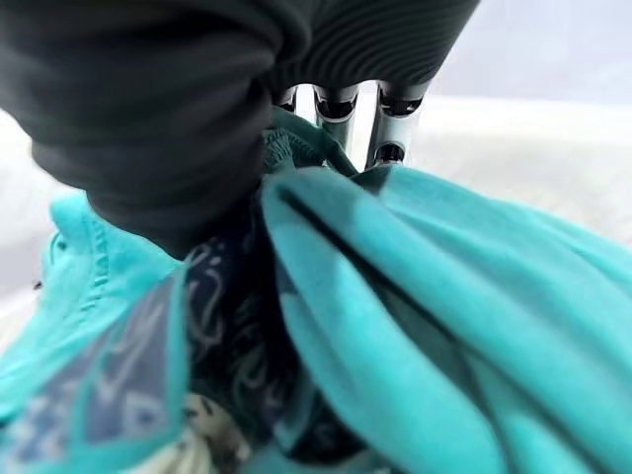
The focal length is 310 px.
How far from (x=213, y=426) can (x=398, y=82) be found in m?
0.106

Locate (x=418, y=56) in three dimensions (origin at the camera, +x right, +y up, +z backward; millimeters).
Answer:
(29, 49, -78)

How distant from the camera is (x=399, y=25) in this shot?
0.217ft

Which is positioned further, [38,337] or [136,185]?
[38,337]

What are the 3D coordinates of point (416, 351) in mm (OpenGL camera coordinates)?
(25, -21, -69)

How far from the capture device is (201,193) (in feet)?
0.243

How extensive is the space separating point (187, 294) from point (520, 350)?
0.237 feet

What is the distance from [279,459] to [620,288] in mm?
88

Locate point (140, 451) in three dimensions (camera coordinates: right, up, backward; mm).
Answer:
(-31, -39, -61)

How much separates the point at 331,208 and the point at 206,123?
0.108 ft

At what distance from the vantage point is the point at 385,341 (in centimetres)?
6.9

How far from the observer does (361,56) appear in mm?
75

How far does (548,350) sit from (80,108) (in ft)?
0.314

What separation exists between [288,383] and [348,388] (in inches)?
0.76

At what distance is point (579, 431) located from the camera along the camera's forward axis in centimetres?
5.3

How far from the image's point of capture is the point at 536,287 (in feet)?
0.223

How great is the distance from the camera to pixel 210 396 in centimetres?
8.2

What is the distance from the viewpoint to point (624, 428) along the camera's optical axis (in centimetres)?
4.9

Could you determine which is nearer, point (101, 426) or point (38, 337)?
point (101, 426)

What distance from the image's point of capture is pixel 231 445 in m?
0.080

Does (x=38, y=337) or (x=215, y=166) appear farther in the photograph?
(x=38, y=337)
